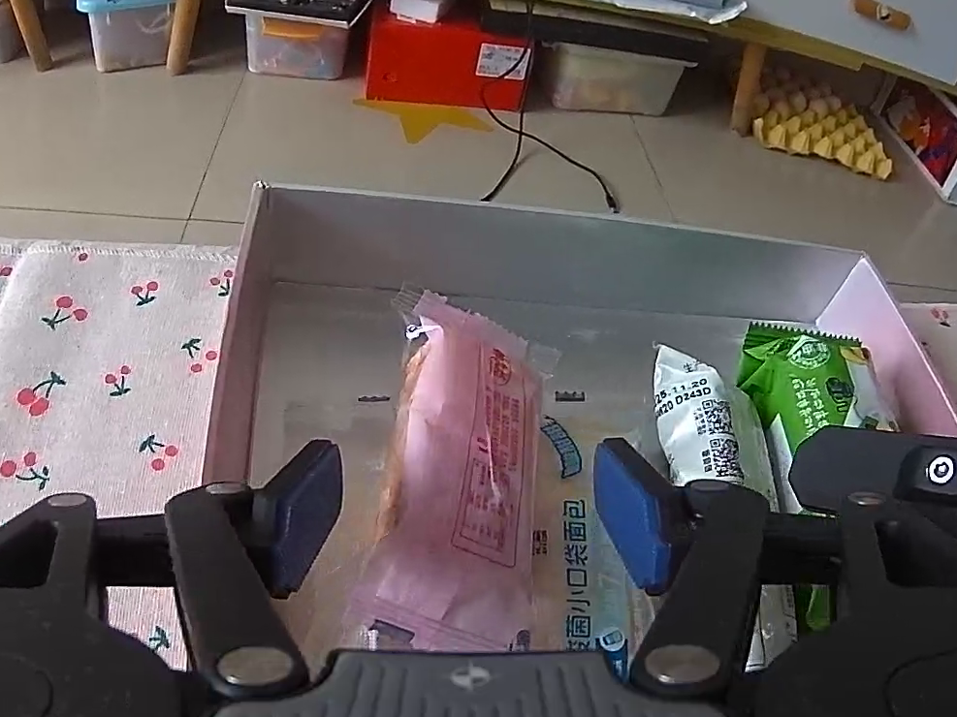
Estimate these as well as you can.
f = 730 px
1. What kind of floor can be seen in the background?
It is a light beige tiled floor.
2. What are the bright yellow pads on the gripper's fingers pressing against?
The pads on the gripper's fingers are blue, not yellow, and they aren't pressing against anything.
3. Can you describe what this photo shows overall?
A gripper with two blue-padded fingers is held over an open, shallow box containing packaged items in pink, white and green wrappers. The box rests on a cherry-patterned cloth. Behind it is a tiled floor with storage containers, a red box, a black cable and a yellow egg carton.
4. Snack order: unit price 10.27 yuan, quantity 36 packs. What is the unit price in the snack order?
10.27 yuan
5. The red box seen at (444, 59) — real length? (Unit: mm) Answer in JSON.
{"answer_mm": 223}
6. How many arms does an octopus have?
An octopus has eight arms.
